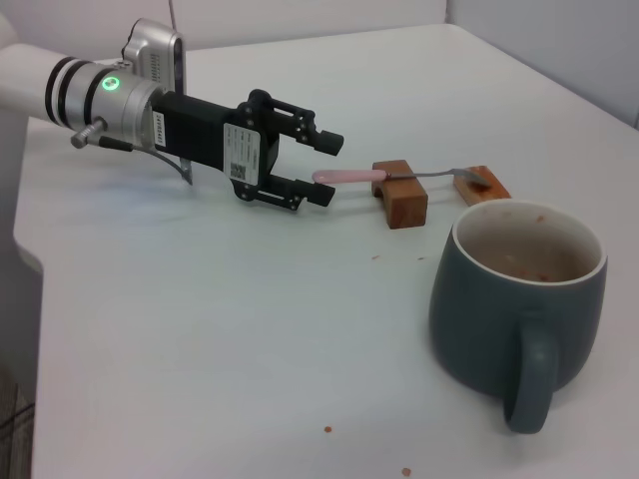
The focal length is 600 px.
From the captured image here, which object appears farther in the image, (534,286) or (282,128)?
(282,128)

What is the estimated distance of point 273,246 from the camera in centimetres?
46.6

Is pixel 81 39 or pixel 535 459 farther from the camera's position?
pixel 81 39

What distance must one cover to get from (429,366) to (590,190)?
266mm

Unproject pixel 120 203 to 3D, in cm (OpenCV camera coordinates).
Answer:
(-17.5, -3.2, 51.7)

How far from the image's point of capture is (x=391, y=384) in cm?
35.7

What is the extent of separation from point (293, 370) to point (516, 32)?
61.4 cm

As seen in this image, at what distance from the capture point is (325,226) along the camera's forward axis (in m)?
0.49

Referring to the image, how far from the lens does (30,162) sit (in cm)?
57.4

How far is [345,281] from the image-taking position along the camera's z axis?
433 mm

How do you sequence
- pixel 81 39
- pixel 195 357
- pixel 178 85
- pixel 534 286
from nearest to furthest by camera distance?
pixel 534 286 → pixel 195 357 → pixel 178 85 → pixel 81 39

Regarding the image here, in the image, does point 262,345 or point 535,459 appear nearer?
point 535,459

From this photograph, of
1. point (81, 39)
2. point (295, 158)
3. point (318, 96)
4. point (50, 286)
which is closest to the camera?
point (50, 286)

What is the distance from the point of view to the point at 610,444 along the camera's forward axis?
324 mm

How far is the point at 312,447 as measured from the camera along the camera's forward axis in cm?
32.2

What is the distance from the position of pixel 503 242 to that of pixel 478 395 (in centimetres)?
9.3

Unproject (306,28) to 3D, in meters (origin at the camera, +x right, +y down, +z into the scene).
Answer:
(-0.029, -0.307, 0.877)

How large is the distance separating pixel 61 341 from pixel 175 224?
0.14 metres

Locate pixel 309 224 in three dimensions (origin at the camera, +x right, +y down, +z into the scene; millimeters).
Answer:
(-14, -14, 492)

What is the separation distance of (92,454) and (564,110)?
22.87 inches

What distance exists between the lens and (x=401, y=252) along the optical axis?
0.46 m

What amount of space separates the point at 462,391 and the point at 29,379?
1.06 metres

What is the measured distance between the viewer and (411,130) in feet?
2.08
